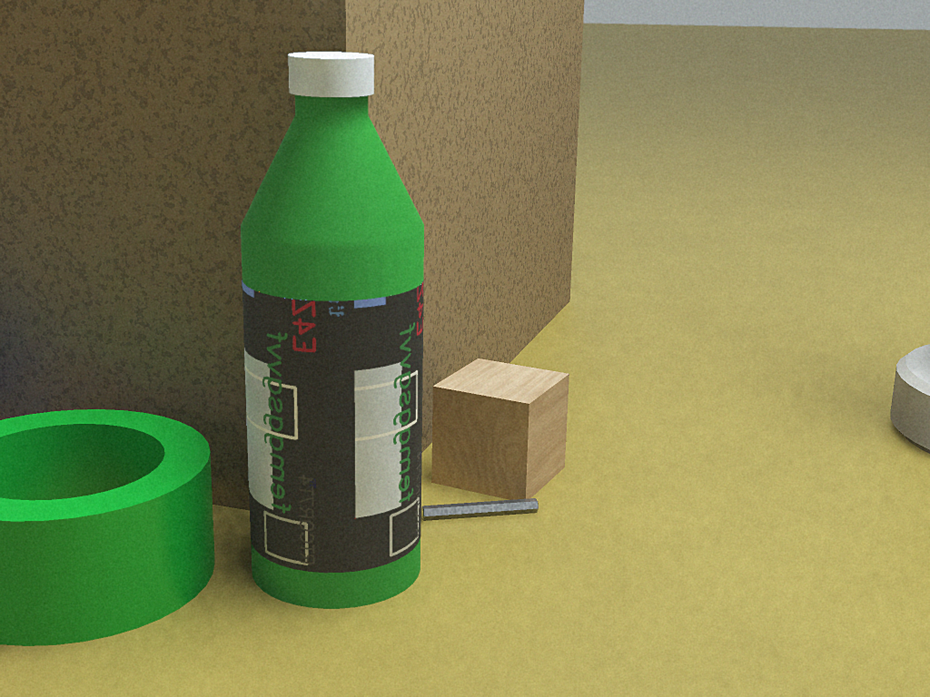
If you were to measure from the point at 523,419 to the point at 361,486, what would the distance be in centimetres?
11.7

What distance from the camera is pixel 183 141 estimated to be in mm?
509

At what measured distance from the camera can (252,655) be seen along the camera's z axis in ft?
1.428

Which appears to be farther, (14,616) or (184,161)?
(184,161)

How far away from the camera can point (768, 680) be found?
1.402ft

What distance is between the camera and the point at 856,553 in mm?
522

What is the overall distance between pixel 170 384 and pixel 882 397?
1.324 ft

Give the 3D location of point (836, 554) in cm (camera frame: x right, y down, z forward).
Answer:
(15.4, 8.6, 52.0)

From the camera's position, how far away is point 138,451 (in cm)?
51.0

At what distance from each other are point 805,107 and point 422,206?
1.740 m

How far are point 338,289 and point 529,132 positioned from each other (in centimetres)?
34.0

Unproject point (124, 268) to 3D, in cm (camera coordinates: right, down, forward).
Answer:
(-14.6, -3.4, 53.4)

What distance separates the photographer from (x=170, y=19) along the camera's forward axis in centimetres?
49.5

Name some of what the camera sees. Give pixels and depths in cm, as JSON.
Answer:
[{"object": "bottle", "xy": [333, 351], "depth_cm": 43.8}, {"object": "block", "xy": [499, 428], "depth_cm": 55.8}]

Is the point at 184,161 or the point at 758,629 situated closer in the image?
the point at 758,629

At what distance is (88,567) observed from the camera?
0.435 m

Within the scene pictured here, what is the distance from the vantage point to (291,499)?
457mm

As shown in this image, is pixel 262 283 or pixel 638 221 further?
pixel 638 221
